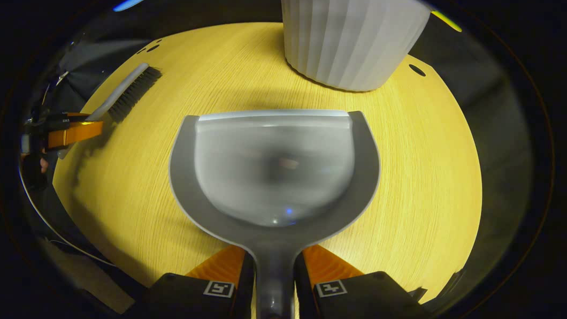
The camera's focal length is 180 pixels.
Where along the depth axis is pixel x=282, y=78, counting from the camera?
The camera is 22.1 centimetres from pixel x=282, y=78.
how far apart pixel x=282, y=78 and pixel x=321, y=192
Best guess: 18.2 centimetres.
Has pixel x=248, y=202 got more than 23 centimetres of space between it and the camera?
no
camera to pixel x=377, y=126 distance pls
Pixel x=377, y=126 sits about 19.3 centimetres away.
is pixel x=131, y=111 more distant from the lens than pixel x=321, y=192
yes
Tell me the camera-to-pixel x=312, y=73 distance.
Its depth is about 19.6 centimetres.
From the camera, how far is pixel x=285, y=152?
Roughly 17.4 centimetres from the viewpoint.
